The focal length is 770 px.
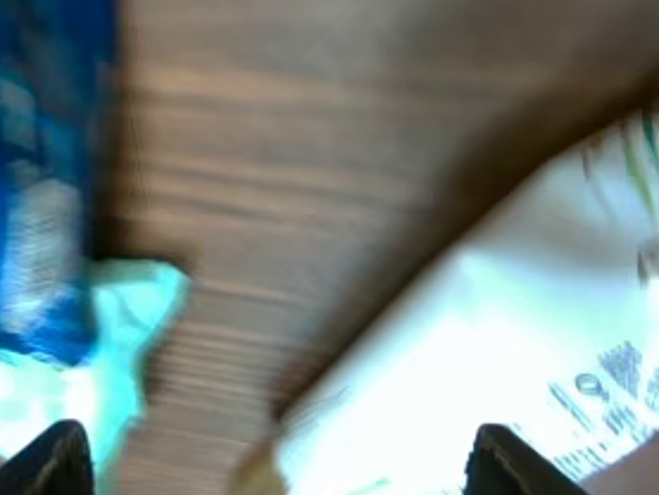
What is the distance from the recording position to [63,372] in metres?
0.226

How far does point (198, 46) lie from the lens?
0.671ft

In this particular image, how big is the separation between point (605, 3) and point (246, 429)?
0.560 feet

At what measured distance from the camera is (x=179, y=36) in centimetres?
20.4

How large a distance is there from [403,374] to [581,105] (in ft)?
0.259

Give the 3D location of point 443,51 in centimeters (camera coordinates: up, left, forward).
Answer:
(4.9, -2.8, 19.2)

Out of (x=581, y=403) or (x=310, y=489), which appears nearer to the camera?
(x=581, y=403)

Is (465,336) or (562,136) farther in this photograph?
(562,136)

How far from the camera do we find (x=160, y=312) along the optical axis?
224 mm

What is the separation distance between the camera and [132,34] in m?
0.207

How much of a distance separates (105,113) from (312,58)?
65mm

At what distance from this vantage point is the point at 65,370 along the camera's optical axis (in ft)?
0.739

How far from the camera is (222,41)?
20.3 centimetres

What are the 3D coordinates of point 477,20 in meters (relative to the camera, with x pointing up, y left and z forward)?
(0.056, -0.036, 0.188)

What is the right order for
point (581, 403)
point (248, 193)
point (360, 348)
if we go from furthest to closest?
point (248, 193)
point (360, 348)
point (581, 403)

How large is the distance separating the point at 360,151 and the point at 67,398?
0.374 feet

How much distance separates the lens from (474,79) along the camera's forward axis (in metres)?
0.194

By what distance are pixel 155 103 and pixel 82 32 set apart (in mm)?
33

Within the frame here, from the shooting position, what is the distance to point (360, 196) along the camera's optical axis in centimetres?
21.5

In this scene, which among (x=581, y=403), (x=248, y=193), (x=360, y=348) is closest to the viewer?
(x=581, y=403)

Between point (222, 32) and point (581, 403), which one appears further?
point (222, 32)

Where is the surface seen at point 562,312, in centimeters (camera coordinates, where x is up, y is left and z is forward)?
(-1.3, -4.8, 16.7)

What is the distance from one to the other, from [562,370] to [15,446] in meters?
0.168
